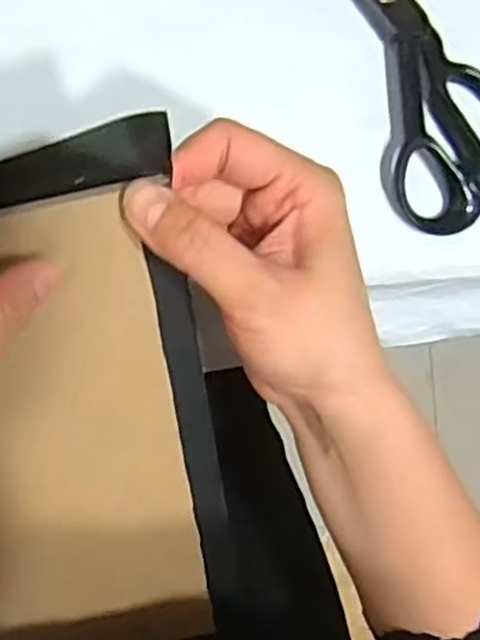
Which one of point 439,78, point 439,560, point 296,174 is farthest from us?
point 439,78

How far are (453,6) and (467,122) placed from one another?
0.322 ft

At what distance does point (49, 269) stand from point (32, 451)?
0.119 meters

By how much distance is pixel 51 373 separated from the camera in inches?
12.36

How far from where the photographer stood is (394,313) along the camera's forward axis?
1.499 feet

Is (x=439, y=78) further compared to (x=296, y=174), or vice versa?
(x=439, y=78)

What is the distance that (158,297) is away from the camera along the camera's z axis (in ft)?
0.977

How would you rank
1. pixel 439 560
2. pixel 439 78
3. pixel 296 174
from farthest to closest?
pixel 439 78 > pixel 439 560 > pixel 296 174

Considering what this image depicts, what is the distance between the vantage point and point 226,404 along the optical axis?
0.443 meters

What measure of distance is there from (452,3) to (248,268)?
0.286 meters

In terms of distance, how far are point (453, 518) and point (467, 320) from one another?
0.573 ft

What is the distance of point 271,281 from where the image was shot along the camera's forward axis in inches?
10.63

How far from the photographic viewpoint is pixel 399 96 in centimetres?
41.2

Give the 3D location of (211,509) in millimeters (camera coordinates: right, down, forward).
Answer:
(-16, 100, 373)

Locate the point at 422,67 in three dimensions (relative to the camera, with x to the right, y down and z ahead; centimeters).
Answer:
(9.1, -12.7, 41.1)

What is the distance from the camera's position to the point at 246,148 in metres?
0.285

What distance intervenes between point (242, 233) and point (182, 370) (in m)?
0.064

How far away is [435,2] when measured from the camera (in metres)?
0.468

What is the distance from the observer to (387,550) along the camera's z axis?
33.7 cm

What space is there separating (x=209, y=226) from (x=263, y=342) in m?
0.046

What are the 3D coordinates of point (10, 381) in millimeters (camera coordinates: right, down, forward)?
(-102, 28, 312)
